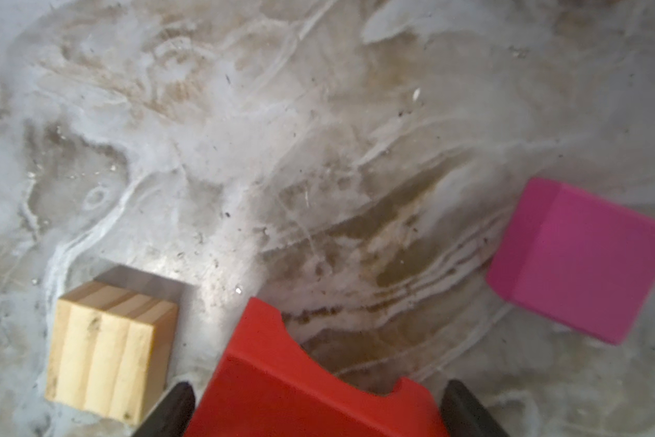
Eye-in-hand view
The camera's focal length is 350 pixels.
Input: For a narrow frame that holds only half the photo, left or right, which half should go in so the bare wood cube @ (111, 350) is included?
Output: Left.
Input: To slide the arched notch horizontally in the image until it touches the bare wood cube @ (111, 350), which way does the arched notch move, left or right?
Output: Left.
Input: Suppose someone mistakenly exchanged the positions of the arched notch and the magenta cube @ (584, 258). Would the arched notch end up on the right or left of the magenta cube @ (584, 258) from this camera's view?
Output: Right.
Input: If this photo were flipped left-to-right, on which side would the magenta cube @ (584, 258) appear, left or right?
Output: Left.
